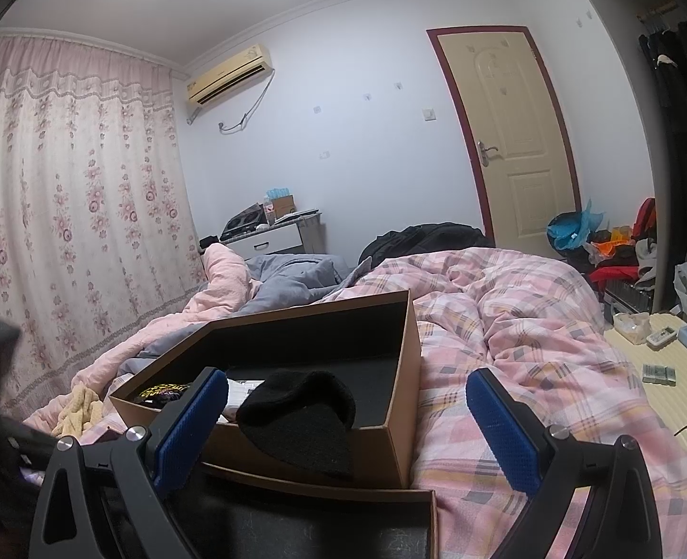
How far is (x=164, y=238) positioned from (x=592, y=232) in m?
2.87

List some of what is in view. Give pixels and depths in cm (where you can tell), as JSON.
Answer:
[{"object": "black beanie", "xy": [299, 412], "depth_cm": 13.2}, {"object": "yellow cloth", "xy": [80, 407]}, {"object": "door", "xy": [508, 131], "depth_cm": 173.7}, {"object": "pink plaid quilt", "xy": [513, 326], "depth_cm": 32.3}]

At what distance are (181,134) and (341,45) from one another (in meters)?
1.52

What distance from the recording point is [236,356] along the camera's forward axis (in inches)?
16.93

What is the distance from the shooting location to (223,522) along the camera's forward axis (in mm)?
147

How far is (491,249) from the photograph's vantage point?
0.78 metres

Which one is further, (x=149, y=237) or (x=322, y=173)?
(x=322, y=173)

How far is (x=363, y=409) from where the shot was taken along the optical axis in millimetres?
268

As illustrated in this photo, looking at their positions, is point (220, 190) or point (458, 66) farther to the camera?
point (220, 190)

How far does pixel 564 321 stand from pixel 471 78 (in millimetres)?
2195

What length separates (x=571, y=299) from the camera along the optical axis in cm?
36.4

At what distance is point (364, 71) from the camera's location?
6.023 ft

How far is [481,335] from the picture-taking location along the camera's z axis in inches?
16.50

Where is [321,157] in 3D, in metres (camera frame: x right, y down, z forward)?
(-0.169, -0.932, 2.113)

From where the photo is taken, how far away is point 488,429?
0.08m

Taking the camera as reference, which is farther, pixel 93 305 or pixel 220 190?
pixel 220 190

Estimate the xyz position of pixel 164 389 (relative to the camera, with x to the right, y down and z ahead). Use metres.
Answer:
(-0.191, 0.115, 0.254)

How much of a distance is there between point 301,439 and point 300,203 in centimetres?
225.9
